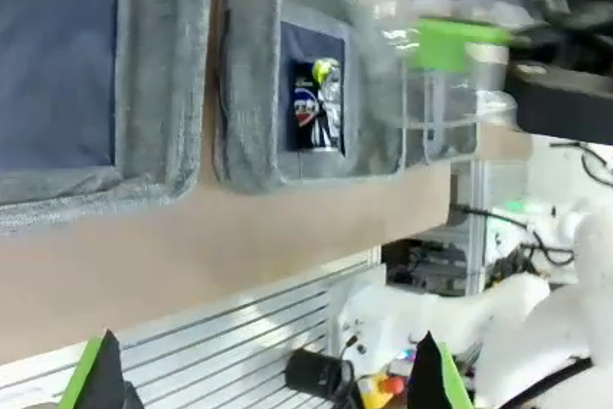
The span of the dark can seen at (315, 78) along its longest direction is 10.5 centimeters.
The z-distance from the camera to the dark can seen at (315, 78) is 58.1 centimeters.
